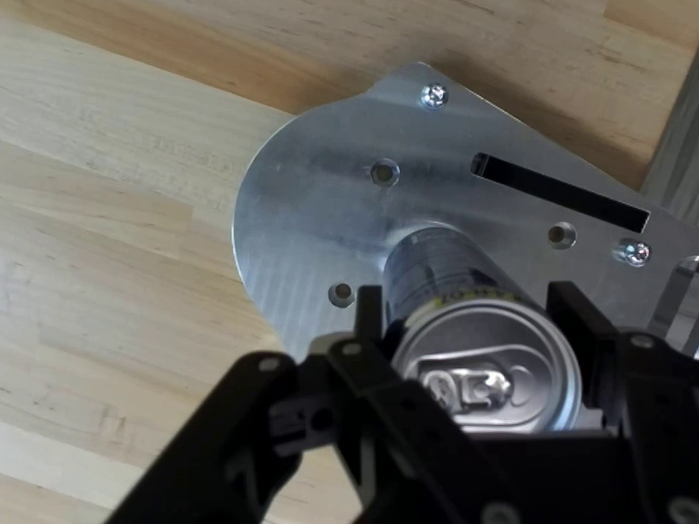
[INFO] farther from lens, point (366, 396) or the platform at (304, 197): the platform at (304, 197)
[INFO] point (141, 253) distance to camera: 0.30 m
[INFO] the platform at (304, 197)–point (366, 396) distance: 0.19 m
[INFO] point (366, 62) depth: 0.28 m
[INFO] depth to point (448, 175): 0.27 m
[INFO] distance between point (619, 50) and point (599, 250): 0.10 m
